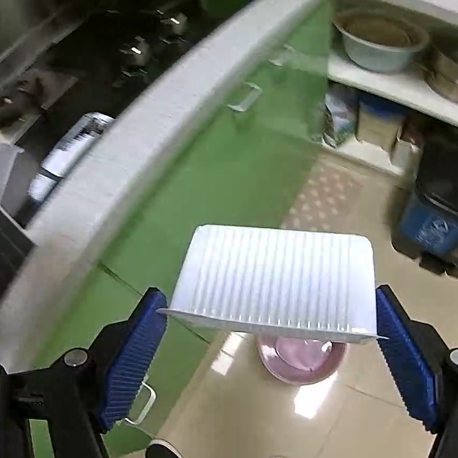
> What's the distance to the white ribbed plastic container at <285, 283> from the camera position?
0.108 metres
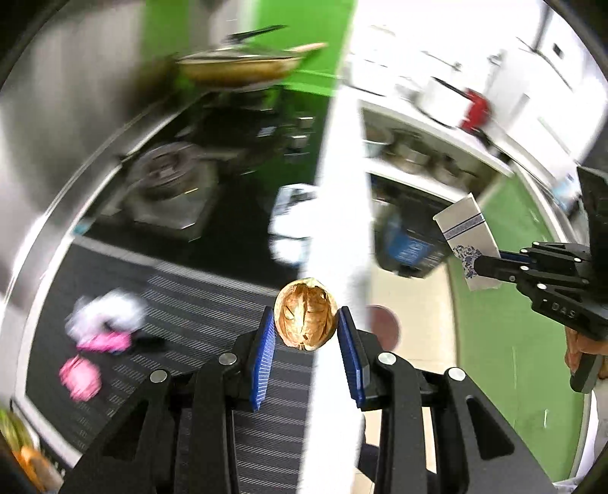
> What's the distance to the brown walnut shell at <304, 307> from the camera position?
0.116 metres
